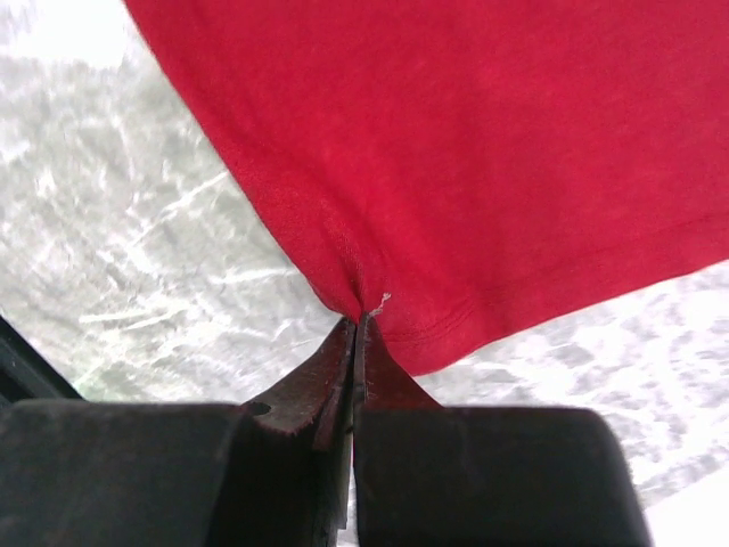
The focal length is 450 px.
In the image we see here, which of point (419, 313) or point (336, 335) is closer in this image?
point (336, 335)

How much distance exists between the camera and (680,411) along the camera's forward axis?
0.266m

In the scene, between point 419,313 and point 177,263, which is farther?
point 419,313

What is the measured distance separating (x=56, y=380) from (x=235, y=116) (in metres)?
0.135

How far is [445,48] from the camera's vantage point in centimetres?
16.7

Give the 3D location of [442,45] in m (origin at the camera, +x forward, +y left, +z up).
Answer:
(0.166, -0.026, 0.084)

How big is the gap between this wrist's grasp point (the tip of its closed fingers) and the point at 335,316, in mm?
54

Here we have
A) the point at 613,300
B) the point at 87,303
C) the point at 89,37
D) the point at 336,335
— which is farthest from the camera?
the point at 613,300

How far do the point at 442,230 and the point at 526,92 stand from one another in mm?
64

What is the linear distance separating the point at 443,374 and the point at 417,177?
0.328ft

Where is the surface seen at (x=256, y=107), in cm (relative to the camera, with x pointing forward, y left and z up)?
(16.5, 4.3, 6.0)

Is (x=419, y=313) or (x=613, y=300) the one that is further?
(x=613, y=300)

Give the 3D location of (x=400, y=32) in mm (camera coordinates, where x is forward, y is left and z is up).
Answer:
(162, -10, 87)

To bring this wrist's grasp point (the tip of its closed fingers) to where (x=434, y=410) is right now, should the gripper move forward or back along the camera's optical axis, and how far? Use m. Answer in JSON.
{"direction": "back", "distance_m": 0.115}

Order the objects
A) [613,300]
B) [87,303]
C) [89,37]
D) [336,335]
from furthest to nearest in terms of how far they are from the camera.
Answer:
[613,300] → [87,303] → [89,37] → [336,335]

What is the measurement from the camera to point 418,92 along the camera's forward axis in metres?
0.172

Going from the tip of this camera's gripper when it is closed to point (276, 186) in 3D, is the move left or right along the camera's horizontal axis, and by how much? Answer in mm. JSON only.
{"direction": "left", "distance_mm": 32}

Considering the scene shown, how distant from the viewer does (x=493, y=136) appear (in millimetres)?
183

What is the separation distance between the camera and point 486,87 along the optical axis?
0.175 meters

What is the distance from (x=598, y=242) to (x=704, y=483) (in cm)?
21.0

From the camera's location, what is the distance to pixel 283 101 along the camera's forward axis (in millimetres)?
166

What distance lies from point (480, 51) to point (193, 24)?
10.4 centimetres

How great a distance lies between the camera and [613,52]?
0.585 feet

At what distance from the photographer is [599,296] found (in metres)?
0.222

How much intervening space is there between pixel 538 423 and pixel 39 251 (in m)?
0.196

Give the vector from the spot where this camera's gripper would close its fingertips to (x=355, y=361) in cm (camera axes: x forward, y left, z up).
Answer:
(-4.6, -0.1, -0.2)

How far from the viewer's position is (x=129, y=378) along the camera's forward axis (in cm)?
19.5
